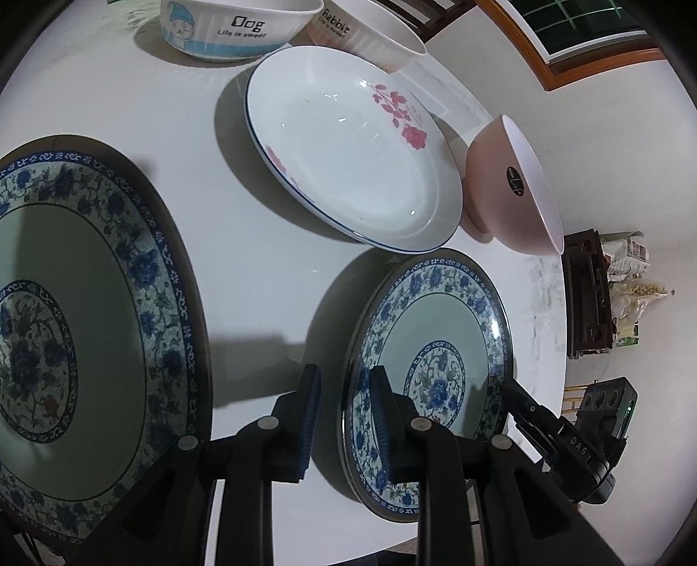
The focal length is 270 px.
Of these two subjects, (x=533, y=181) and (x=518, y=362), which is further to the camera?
(x=518, y=362)

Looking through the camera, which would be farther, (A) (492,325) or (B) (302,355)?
(A) (492,325)

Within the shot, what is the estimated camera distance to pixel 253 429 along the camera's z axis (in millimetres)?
76

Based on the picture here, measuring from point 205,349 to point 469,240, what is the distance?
0.245 metres

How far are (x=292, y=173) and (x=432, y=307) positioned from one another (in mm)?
126

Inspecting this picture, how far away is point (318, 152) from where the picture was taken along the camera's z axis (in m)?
0.152

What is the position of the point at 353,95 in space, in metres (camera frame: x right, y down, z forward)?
(0.008, -0.164, 0.167)

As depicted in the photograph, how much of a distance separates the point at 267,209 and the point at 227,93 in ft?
0.302

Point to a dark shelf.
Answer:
[584,291]

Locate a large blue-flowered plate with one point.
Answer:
(74,331)

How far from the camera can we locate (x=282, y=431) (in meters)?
0.077

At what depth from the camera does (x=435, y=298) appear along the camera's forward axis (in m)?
0.180

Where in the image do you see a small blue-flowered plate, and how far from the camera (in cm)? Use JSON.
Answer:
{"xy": [440, 344], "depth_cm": 18.3}

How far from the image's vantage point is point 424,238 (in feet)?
0.527

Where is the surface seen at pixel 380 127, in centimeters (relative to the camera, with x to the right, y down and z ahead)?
(3.0, -14.1, 18.3)

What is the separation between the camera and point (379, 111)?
0.181 m

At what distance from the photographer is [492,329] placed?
0.709ft

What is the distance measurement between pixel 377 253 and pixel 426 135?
0.418 ft

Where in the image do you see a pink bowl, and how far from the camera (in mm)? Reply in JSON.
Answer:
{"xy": [509, 187], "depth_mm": 168}

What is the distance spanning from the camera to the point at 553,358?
40.8 cm

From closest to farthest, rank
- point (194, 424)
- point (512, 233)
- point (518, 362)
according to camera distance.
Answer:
point (194, 424), point (512, 233), point (518, 362)
